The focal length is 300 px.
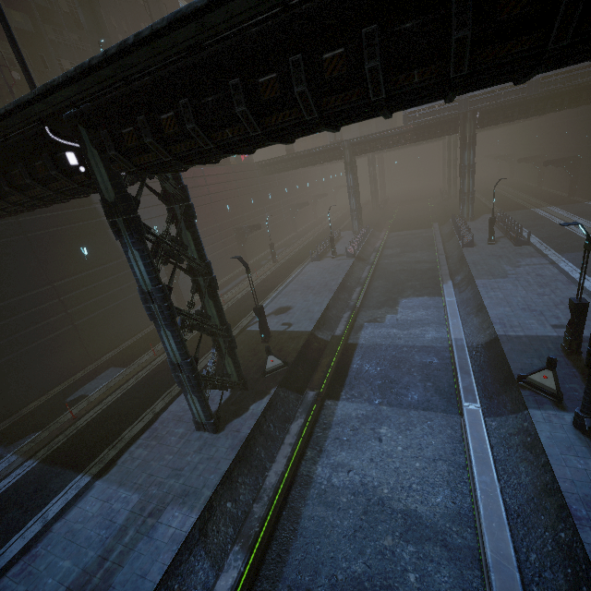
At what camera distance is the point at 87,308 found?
66.8 ft

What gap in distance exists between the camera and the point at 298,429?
12.2 meters

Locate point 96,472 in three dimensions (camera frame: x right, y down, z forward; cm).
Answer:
(-791, 703, 1175)

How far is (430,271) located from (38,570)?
2888cm

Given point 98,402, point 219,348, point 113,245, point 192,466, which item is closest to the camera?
point 192,466

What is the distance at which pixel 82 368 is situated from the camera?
66.3ft

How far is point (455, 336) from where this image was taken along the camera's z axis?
16.0 m

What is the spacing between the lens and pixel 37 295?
17781mm

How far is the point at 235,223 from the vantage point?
36.8 meters

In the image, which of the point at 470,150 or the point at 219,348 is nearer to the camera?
the point at 219,348

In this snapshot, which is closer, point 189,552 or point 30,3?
point 189,552

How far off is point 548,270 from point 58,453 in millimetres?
30122

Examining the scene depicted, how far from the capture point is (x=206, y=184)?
3212cm

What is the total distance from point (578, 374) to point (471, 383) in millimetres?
3769

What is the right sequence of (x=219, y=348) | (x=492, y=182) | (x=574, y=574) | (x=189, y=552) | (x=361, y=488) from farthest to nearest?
1. (x=492, y=182)
2. (x=219, y=348)
3. (x=361, y=488)
4. (x=189, y=552)
5. (x=574, y=574)

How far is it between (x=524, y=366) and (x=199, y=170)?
31.6 meters

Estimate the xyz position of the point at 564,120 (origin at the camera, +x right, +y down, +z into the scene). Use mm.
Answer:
(36352, -23632, 39906)

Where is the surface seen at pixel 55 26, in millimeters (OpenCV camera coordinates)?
(-24201, -27186, 29844)

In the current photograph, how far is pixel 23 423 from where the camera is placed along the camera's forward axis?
15.7 m

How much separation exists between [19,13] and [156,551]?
42.9m

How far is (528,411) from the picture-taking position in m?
10.5

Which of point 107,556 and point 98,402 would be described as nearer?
point 107,556

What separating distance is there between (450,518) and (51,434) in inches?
688
